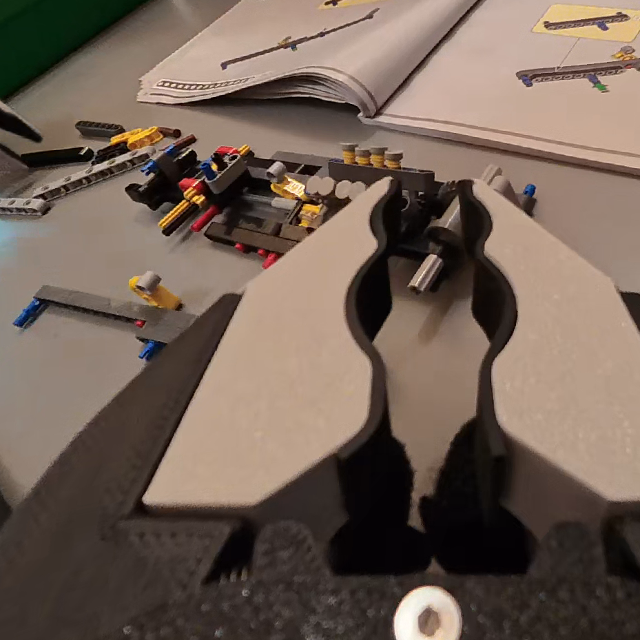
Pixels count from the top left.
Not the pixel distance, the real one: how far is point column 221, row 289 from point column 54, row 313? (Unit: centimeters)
approx. 10.0 cm
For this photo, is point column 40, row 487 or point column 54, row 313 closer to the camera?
point column 40, row 487
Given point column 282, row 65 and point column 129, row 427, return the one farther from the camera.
point column 282, row 65
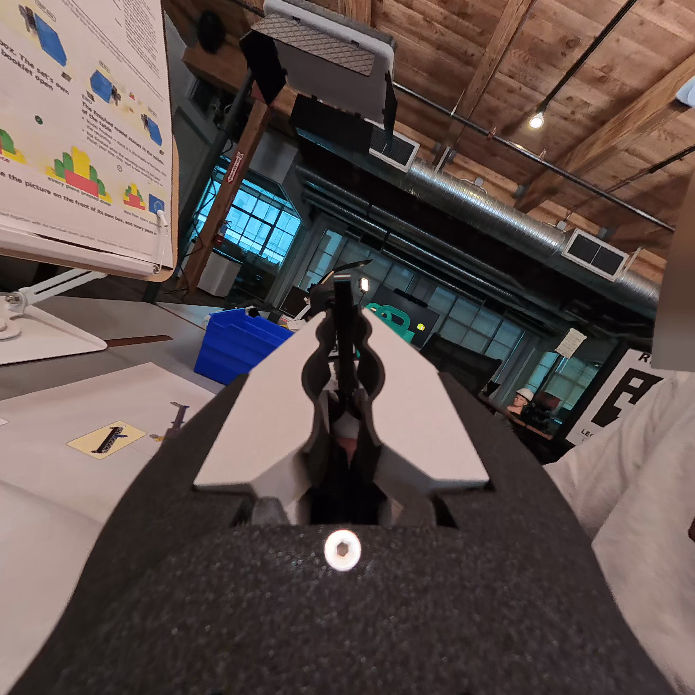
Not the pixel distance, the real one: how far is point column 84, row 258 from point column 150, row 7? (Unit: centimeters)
approx. 37.6 cm
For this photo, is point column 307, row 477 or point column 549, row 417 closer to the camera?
point column 307, row 477
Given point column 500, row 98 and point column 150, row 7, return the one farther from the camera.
point column 500, row 98
